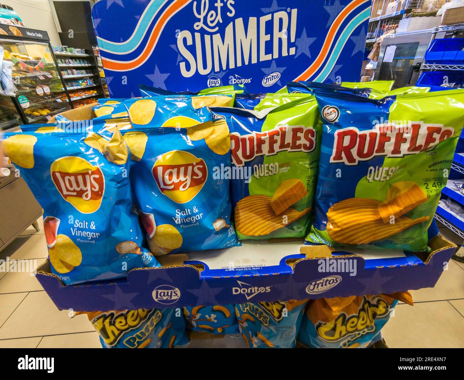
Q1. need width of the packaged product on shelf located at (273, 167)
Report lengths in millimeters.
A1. 131

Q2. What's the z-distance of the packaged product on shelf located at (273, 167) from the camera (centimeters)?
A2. 45.4

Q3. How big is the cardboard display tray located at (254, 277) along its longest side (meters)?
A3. 0.575

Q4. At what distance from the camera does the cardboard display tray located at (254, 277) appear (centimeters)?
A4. 41.2

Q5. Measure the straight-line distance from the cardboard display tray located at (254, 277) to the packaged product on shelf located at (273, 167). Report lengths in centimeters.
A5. 16.4

